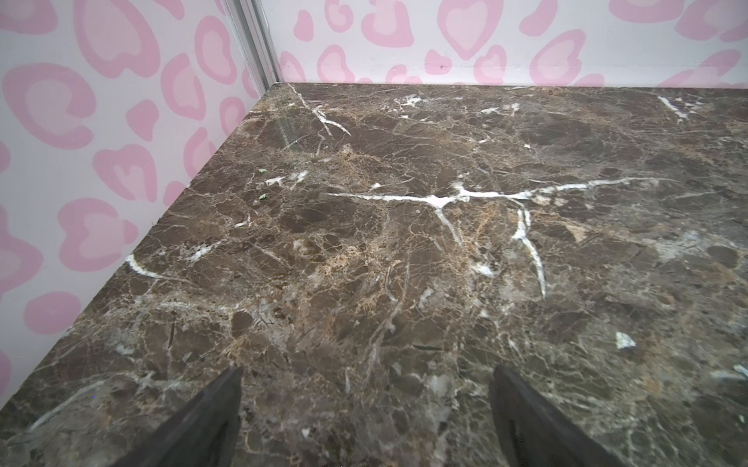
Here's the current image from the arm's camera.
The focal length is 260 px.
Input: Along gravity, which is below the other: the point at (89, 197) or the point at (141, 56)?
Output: The point at (89, 197).
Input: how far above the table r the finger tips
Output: 65 millimetres.
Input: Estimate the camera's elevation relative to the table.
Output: 171 millimetres.
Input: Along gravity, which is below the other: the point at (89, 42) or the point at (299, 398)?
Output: The point at (299, 398).
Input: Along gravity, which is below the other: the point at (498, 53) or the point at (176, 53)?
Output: The point at (498, 53).
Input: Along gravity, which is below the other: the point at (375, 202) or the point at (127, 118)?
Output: The point at (375, 202).
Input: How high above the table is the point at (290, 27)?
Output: 65 millimetres.
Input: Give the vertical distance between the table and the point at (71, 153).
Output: 65 millimetres.
